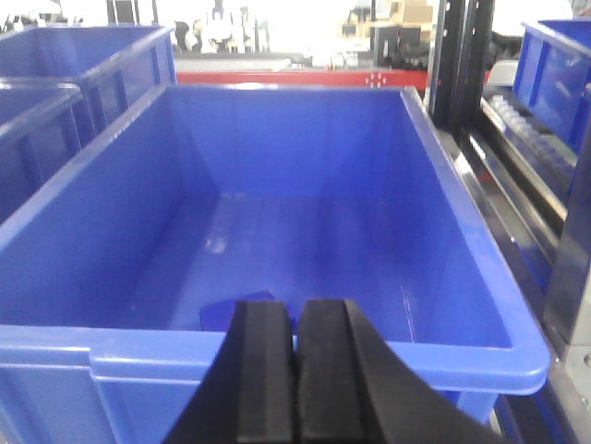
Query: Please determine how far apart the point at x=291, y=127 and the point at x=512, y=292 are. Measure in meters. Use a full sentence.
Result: Measured point to point, the point at x=291, y=127 and the point at x=512, y=292 are 0.430 m apart.
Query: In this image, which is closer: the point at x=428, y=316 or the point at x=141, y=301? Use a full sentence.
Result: Of the point at x=428, y=316 and the point at x=141, y=301, the lower depth value goes to the point at x=428, y=316.
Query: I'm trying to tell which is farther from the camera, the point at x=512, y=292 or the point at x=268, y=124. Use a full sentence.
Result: Between the point at x=268, y=124 and the point at x=512, y=292, the one that lies farther from the camera is the point at x=268, y=124.
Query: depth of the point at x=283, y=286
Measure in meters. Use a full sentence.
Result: The point at x=283, y=286 lies at roughly 0.528 m from the camera.
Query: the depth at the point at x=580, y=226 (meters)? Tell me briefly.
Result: The depth of the point at x=580, y=226 is 0.388 m.
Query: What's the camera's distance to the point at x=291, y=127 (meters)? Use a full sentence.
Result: Along the camera's viewing axis, the point at x=291, y=127 is 0.651 m out.
